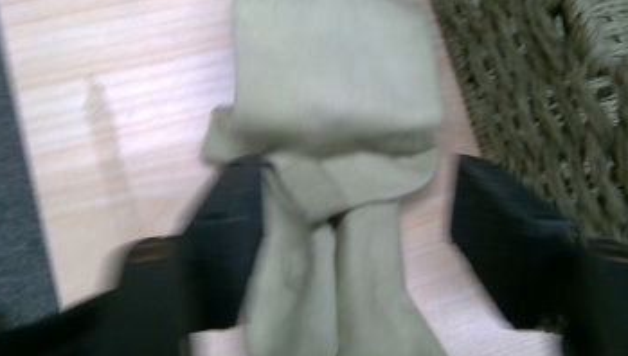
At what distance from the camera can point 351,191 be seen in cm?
15.8

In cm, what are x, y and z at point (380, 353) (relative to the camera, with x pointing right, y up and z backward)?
(2.5, -6.7, -14.5)

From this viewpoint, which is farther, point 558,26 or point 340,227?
point 340,227

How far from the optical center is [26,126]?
16.5 cm

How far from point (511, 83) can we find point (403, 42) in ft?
0.15

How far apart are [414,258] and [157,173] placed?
0.11 m

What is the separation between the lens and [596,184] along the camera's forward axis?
11.5 cm

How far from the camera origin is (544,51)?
121 mm

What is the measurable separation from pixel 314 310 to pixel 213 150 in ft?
0.25

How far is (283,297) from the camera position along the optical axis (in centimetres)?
14.4

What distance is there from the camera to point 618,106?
3.98 inches

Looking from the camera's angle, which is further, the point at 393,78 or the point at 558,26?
the point at 393,78

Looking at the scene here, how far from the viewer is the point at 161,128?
0.547ft

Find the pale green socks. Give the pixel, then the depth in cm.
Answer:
(339,193), 15.7 cm

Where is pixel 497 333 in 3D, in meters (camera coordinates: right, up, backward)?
(0.079, -0.067, -0.162)

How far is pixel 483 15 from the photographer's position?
146 mm

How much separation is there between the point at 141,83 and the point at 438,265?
0.15 meters
